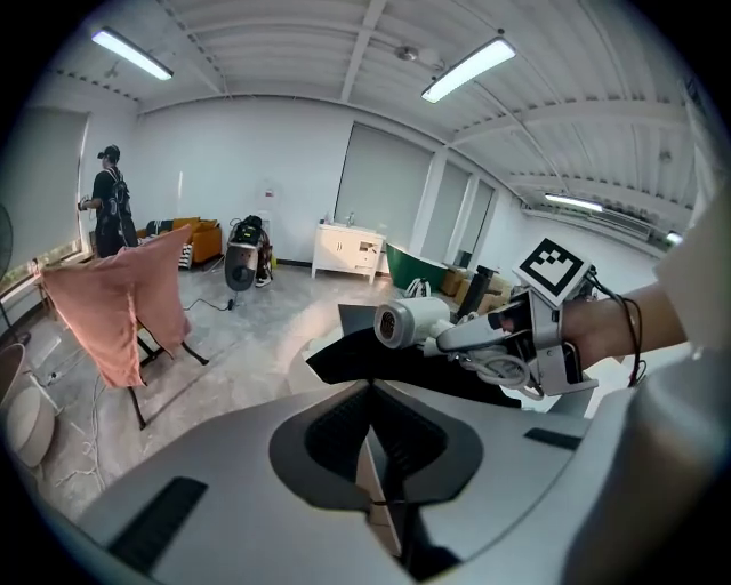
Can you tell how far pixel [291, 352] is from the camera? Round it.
The depth of pixel [291, 352] is 118 centimetres.
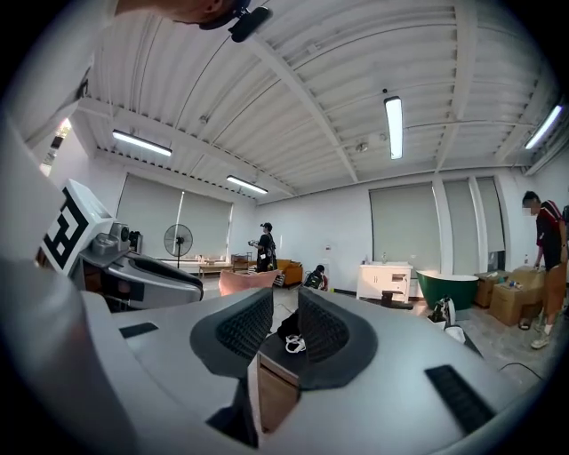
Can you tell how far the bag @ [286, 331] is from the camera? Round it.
The depth of the bag @ [286, 331] is 45 centimetres.
